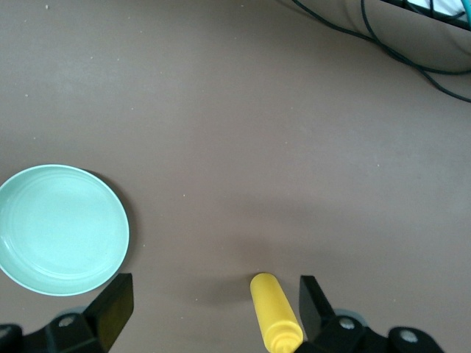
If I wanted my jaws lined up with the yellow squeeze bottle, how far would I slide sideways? Right by 0.065 m
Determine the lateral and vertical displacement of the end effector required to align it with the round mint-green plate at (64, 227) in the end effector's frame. Left by 0.250 m and down by 0.047 m
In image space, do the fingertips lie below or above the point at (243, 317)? Above
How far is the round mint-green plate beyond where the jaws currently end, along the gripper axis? About 0.266 m
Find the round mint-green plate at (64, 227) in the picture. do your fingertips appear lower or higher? Lower
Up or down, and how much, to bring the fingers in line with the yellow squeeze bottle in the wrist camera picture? Down by 0.141 m
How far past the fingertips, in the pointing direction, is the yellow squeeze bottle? About 0.152 m
